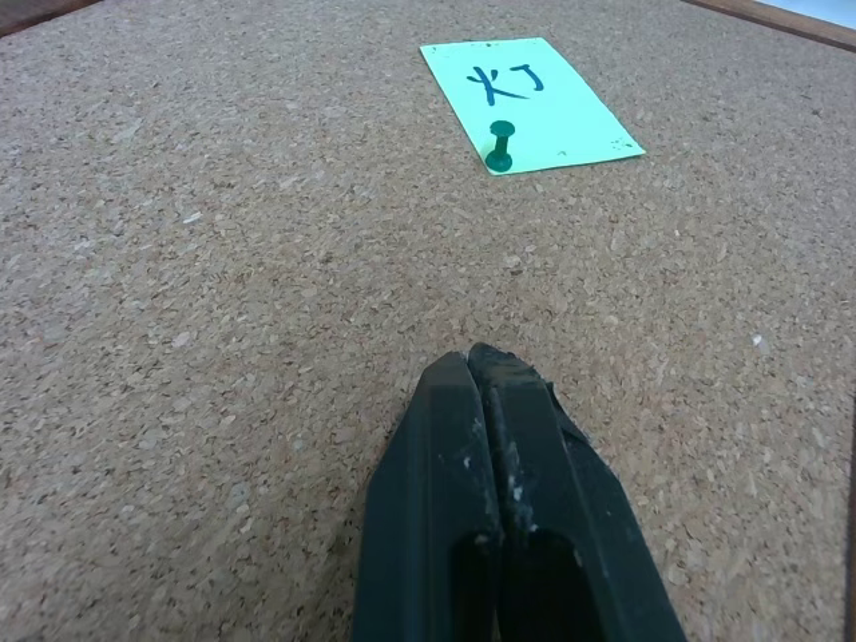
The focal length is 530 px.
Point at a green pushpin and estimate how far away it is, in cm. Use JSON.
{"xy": [499, 146], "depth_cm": 14.4}
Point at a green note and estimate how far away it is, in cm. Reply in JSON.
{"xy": [527, 102], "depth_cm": 17.1}
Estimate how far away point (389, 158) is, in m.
0.146
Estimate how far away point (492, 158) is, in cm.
14.6
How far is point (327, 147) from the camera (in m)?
0.147
